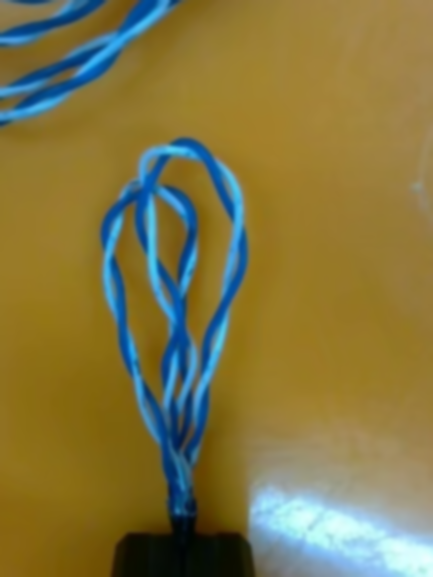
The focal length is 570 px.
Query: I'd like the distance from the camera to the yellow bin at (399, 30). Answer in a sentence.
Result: The yellow bin at (399, 30) sits about 6.9 cm away.
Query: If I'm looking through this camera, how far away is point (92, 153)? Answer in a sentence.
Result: The depth is 7.6 cm.
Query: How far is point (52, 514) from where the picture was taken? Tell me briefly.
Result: Looks like 10.2 cm.
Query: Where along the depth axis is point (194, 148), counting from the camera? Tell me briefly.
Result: 7.5 cm, roughly.
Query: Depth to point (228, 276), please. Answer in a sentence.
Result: It's roughly 8.2 cm from the lens.
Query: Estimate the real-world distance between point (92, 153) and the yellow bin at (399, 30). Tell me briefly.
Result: About 4.2 cm.
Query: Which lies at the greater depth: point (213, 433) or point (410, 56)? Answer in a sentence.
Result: Point (213, 433) is deeper.
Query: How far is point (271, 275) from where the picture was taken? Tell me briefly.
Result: About 8.2 cm.
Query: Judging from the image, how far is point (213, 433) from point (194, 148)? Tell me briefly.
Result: Straight line: 4.6 cm.
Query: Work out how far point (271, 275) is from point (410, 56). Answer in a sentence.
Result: My estimate is 3.4 cm.
